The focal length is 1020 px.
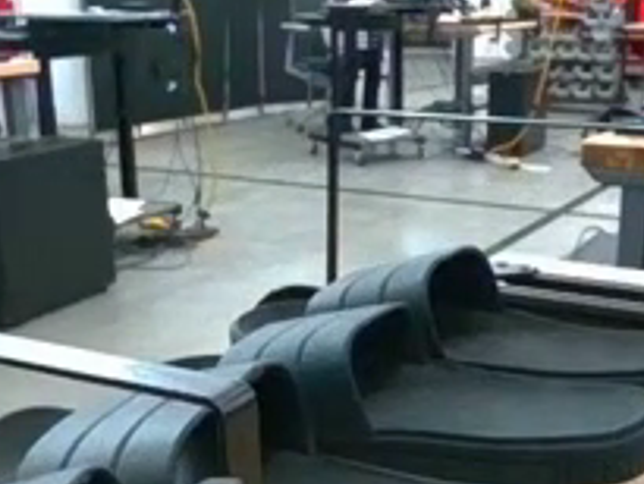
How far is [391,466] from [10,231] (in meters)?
3.361

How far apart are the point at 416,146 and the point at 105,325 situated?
244.8cm

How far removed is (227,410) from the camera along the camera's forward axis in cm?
18.6

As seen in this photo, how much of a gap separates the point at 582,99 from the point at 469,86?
573 mm

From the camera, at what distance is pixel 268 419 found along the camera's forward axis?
39.5 centimetres

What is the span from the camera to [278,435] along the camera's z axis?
395 mm

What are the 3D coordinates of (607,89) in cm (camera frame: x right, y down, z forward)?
(142.2, -75.0, 505.3)

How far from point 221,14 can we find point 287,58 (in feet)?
1.324

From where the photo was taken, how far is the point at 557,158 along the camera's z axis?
5.353 m

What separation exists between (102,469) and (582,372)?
0.249 metres

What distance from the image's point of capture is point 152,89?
484.6cm

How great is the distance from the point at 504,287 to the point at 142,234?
3.970m

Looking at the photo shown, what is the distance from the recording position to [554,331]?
54.2cm

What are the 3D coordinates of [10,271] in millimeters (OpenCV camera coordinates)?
(-1063, 111, 3611)

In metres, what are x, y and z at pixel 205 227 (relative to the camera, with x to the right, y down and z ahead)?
(-0.526, -0.055, 4.795)

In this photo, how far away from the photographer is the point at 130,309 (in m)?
3.757

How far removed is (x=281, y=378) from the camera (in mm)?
403

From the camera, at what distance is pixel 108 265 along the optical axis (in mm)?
3962
